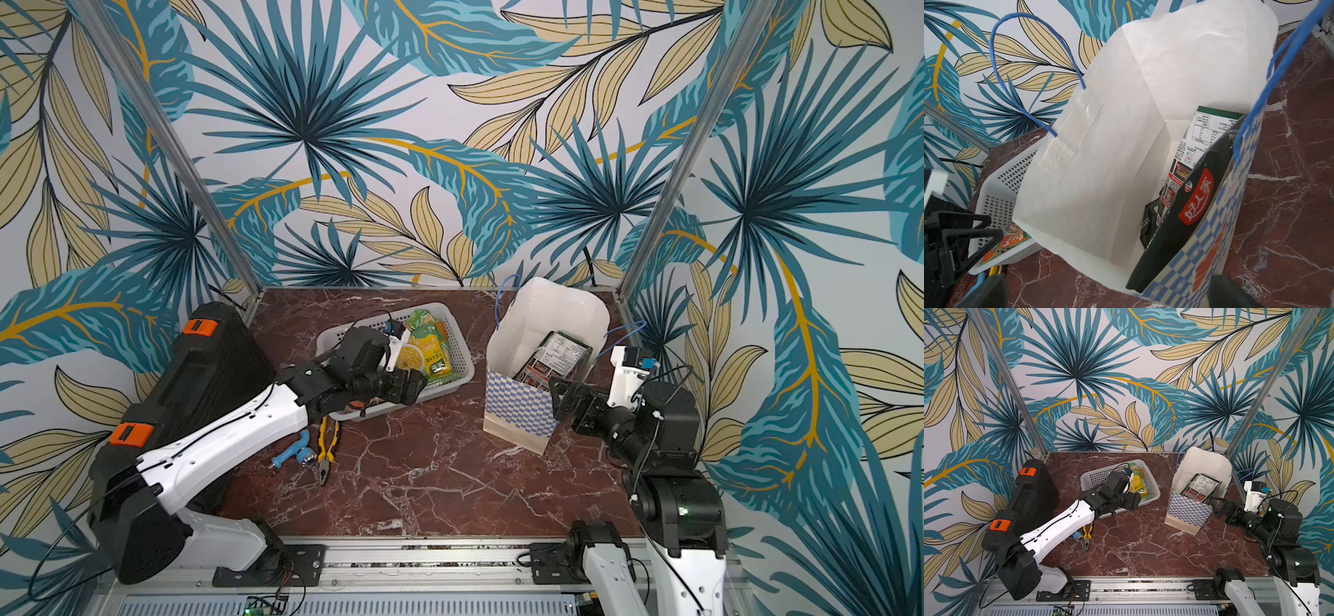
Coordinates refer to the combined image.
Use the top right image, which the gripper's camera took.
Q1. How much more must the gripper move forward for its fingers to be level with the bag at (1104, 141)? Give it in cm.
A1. 25.9

